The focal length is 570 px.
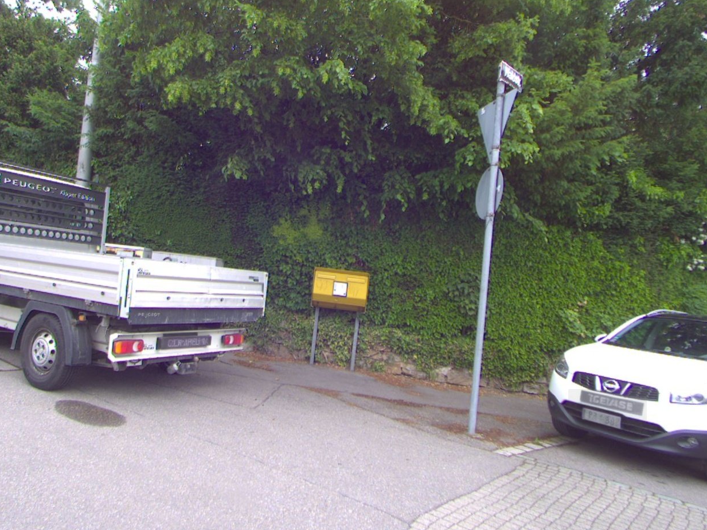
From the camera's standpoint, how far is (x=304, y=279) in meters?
9.13

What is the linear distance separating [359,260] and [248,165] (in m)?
2.35

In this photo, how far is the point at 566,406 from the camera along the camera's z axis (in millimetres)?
6406

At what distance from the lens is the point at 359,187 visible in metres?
8.61

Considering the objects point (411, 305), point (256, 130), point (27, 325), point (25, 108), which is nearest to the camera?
point (27, 325)

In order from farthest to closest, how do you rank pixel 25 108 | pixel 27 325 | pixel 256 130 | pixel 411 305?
pixel 25 108 > pixel 411 305 > pixel 256 130 > pixel 27 325

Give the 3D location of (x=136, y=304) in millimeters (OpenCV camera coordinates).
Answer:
(-1856, 328, 4660)

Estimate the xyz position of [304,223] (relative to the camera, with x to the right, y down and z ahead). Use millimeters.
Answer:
(-800, -641, 8948)

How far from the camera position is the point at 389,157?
8715 millimetres

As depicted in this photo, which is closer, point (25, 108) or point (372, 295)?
point (372, 295)

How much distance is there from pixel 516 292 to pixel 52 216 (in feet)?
23.5

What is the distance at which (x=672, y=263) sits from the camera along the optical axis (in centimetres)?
1026

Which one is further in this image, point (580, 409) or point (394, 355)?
point (394, 355)

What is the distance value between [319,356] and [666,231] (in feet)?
20.1

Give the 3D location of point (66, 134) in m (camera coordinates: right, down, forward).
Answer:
(-5.12, -2.24, 9.57)

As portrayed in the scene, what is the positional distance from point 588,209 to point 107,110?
7.82 meters

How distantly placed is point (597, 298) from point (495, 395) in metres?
2.30

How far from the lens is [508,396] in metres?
9.25

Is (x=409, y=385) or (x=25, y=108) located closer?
(x=409, y=385)

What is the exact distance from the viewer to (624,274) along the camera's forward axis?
973cm

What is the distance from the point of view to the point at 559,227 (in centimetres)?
937

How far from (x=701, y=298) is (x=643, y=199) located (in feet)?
7.96

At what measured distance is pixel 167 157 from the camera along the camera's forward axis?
9.02 metres
